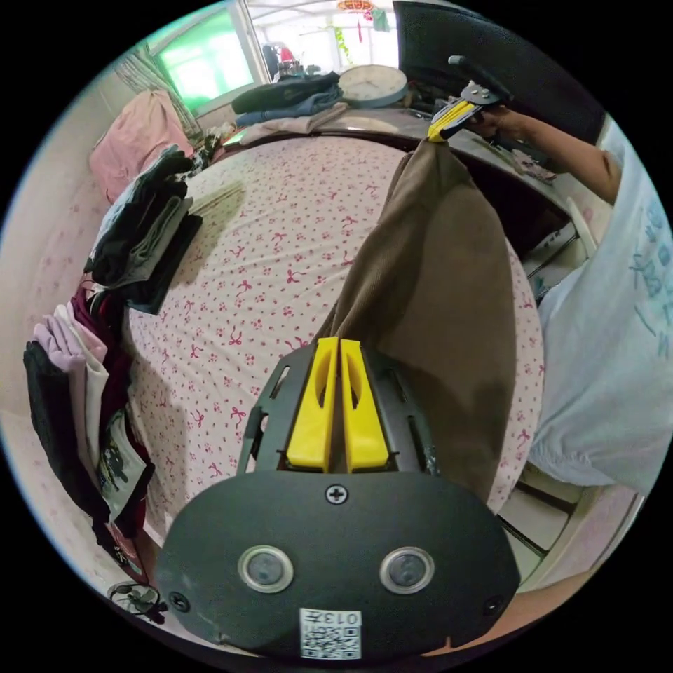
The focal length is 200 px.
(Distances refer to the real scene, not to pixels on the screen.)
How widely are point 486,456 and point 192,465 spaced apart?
452 mm

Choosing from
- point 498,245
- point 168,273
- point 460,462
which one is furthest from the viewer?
point 168,273

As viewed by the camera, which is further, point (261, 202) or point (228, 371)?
point (261, 202)

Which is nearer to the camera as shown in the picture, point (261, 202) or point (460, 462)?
point (460, 462)

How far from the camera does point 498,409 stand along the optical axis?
20.2cm

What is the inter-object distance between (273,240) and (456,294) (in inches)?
12.18

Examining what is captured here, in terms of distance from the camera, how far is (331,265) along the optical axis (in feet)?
0.942

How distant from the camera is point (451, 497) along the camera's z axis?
4.2 cm

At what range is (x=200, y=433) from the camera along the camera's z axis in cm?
25.0

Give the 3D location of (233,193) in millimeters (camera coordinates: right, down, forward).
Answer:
(-268, -377, 370)

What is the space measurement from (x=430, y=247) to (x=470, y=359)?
17.3 cm

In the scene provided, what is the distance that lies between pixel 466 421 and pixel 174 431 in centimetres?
45.9

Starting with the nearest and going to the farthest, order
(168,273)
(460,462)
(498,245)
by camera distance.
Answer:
1. (460,462)
2. (498,245)
3. (168,273)

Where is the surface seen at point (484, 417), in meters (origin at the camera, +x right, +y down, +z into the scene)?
(0.188, 0.097, 0.202)

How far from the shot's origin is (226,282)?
0.303 meters

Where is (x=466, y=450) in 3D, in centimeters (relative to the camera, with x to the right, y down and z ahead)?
(16.2, 13.7, 19.7)

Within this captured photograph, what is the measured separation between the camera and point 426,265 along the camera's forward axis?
0.833 ft

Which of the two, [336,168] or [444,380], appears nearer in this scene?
[444,380]

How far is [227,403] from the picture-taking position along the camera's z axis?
257mm

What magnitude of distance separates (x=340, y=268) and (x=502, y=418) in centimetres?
31.7

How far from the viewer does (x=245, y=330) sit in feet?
0.914

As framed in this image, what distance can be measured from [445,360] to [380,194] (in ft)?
1.072

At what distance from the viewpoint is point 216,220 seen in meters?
0.351
